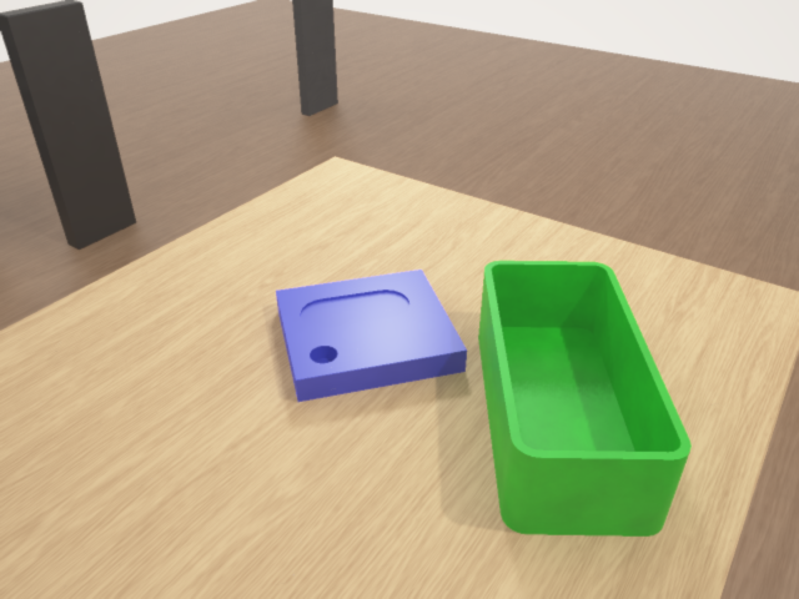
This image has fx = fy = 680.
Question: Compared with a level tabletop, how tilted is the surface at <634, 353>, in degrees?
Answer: 89°

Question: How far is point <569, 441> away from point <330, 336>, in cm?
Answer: 25.3 centimetres

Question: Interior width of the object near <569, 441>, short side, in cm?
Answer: 11.5 centimetres

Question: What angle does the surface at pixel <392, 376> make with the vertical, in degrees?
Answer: 0°

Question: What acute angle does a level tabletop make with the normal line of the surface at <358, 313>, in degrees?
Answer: 90°

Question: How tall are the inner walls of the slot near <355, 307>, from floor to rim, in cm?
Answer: 0.4 centimetres

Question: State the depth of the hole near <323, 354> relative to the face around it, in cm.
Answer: 1.6 centimetres

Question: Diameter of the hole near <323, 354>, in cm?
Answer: 2.8 centimetres

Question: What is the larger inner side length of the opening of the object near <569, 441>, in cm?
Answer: 25.1 centimetres

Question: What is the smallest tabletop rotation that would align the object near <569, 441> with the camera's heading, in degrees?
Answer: 1°

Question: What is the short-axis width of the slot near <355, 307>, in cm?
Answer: 5.3 centimetres

